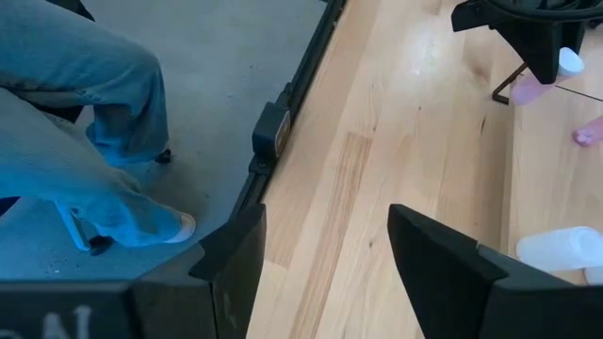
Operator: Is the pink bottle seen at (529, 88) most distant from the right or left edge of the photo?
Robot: left
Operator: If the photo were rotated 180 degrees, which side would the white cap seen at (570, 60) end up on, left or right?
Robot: left
